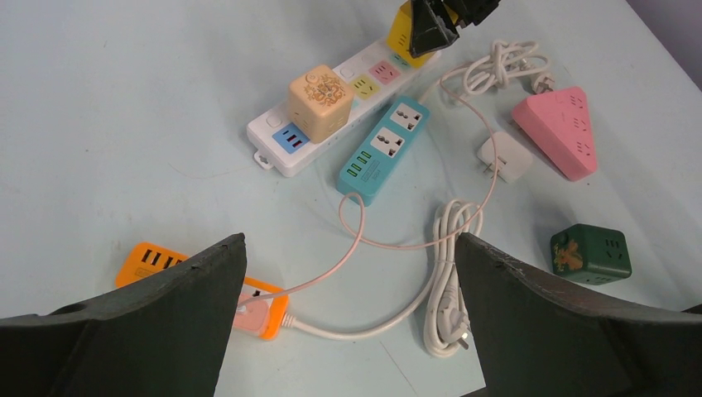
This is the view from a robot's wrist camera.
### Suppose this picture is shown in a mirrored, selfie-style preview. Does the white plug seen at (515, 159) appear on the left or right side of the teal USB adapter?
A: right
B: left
B: left

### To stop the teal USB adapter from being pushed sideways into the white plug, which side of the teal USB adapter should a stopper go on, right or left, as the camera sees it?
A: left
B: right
B: right

